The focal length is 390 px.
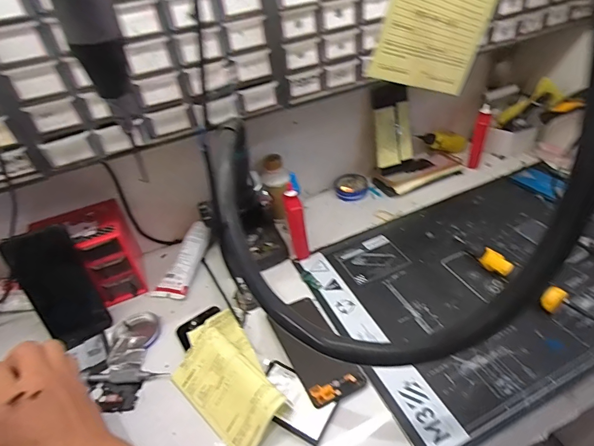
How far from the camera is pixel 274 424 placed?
0.42 metres

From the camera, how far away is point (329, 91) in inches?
20.33

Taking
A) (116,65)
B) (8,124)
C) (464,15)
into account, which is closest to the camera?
(116,65)

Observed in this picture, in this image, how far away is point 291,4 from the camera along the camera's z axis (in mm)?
432

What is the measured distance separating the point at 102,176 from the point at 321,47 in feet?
1.12

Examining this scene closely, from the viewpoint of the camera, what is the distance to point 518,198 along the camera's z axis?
2.160 ft

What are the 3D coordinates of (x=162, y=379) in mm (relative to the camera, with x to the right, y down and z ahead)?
(-165, 193, 475)

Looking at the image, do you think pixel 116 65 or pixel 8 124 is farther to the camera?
pixel 8 124

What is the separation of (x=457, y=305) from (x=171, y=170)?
0.49 meters

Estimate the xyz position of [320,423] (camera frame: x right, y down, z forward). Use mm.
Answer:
(25, 214, 411)

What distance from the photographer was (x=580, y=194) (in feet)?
0.62

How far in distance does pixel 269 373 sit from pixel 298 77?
366 mm

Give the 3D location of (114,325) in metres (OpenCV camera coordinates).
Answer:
(-0.260, 0.146, 0.547)

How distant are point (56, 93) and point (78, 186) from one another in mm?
153

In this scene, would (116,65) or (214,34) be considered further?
(214,34)

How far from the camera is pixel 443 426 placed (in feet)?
1.31

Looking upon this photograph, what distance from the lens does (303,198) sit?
0.72 metres

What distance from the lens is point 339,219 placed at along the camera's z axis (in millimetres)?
681

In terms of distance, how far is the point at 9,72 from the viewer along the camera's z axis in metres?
0.37

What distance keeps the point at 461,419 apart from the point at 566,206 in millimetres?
300

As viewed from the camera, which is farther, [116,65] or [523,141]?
[523,141]

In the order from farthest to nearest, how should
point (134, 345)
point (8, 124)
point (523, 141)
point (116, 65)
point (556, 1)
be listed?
point (523, 141) → point (556, 1) → point (134, 345) → point (8, 124) → point (116, 65)

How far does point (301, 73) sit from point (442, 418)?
0.43m
